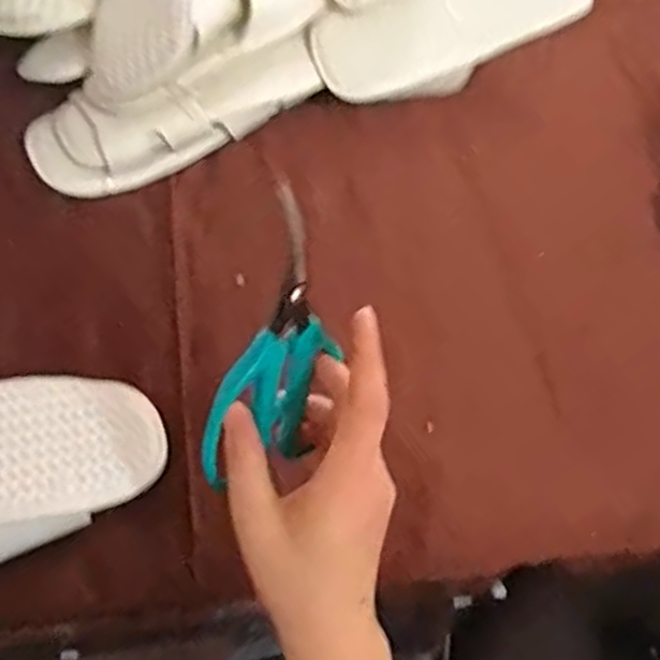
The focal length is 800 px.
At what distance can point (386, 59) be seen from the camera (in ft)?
2.360

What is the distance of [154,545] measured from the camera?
50.2 cm

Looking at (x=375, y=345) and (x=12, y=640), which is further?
(x=12, y=640)

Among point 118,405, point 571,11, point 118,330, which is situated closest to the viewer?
point 118,405

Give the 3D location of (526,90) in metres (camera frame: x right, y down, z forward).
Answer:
(0.188, -0.229, 0.777)

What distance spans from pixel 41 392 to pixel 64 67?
12.50 inches

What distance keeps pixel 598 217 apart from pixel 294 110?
0.287 meters

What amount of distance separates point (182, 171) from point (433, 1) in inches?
10.61

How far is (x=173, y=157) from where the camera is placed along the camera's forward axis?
702 mm

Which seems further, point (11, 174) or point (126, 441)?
point (11, 174)

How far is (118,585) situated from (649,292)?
46.9 cm

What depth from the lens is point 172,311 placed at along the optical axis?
0.645 m

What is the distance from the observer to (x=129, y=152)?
0.678 m

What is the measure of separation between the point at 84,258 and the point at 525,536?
40.2cm

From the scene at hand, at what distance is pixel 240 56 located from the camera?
0.681 meters

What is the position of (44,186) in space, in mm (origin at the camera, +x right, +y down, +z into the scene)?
(-245, -124, 684)

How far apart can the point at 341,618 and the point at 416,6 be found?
555mm

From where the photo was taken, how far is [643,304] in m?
0.656

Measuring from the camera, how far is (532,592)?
4.212ft

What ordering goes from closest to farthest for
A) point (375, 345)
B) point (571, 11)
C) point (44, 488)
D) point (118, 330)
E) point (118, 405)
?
point (375, 345) → point (44, 488) → point (118, 405) → point (118, 330) → point (571, 11)

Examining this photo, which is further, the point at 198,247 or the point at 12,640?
the point at 198,247

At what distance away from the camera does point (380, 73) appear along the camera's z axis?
721 mm

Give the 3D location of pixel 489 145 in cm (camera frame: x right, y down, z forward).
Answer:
(14.5, -16.7, 73.3)
